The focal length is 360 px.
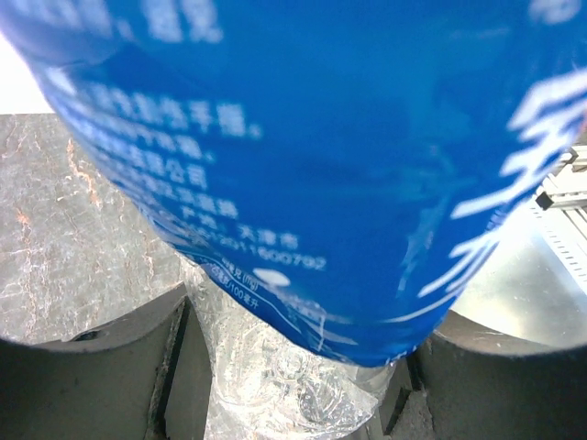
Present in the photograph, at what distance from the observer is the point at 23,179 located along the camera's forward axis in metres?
0.58

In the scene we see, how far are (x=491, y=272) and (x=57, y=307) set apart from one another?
0.62 meters

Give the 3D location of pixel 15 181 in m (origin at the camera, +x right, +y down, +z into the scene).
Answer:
(-0.462, -0.065, 0.578)

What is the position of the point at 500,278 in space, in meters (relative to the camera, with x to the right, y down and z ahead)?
(0.316, 0.089, 0.559)

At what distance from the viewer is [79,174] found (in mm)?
603

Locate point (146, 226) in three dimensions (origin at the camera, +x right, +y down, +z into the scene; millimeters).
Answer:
(-235, 8, 552)

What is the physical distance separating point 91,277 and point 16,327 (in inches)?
3.86

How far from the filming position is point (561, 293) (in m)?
0.55

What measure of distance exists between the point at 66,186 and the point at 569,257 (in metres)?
0.84

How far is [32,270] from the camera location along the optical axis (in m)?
0.48

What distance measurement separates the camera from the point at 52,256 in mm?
503

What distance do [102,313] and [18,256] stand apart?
160 mm

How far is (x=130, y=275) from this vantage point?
498 mm

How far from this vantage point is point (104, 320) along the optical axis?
0.45 m

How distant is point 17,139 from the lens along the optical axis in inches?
25.08

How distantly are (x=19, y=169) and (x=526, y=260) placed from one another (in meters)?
0.86

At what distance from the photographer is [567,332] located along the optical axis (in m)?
0.51
